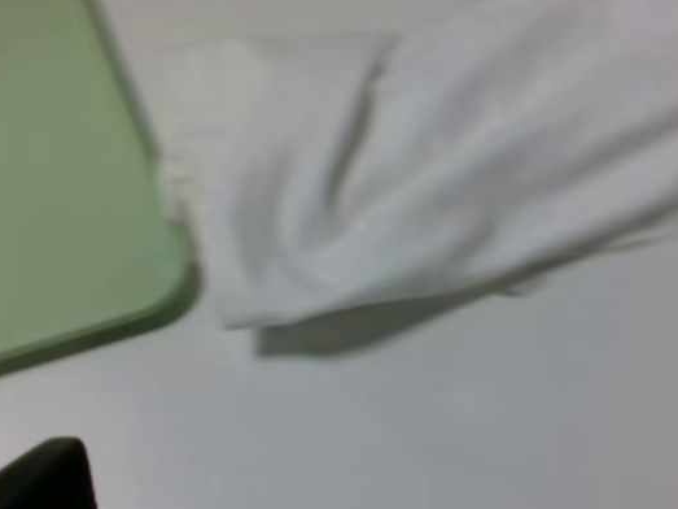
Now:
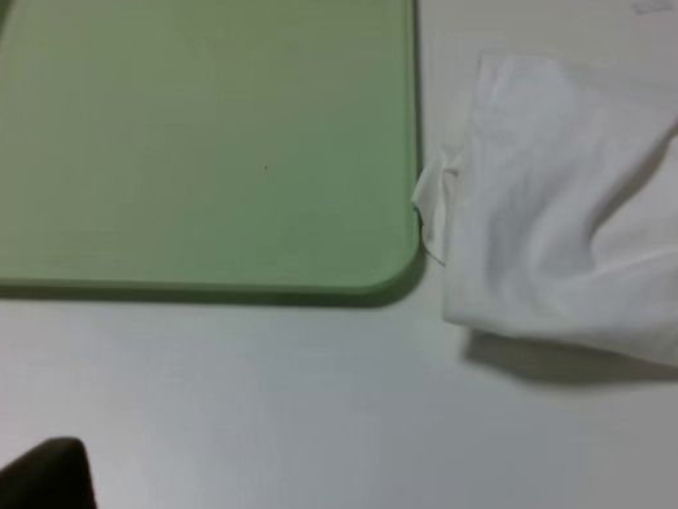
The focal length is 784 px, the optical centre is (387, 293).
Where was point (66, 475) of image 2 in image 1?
on the gripper
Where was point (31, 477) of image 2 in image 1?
on the gripper
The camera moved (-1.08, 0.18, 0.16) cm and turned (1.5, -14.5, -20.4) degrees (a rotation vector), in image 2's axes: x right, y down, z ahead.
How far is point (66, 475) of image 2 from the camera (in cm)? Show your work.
In image 1: it moves with the camera, so can't triangulate
Depth by eye ≈ 11.4 cm
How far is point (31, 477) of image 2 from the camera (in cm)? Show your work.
In image 1: it moves with the camera, so can't triangulate
Depth by eye ≈ 10.7 cm
